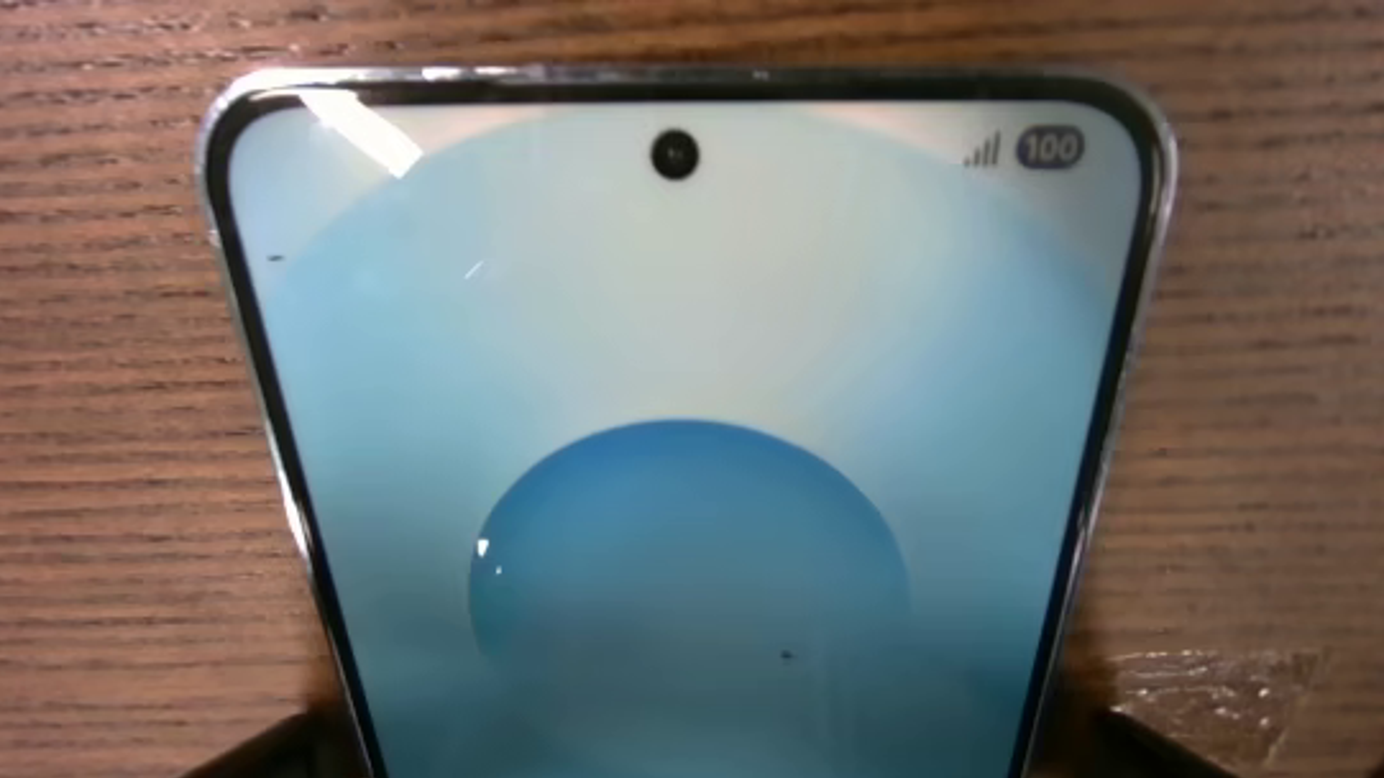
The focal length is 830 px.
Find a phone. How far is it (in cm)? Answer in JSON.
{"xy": [692, 321], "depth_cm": 6.8}
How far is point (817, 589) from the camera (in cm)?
8.1
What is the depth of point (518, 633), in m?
0.08
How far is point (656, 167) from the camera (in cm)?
6.3
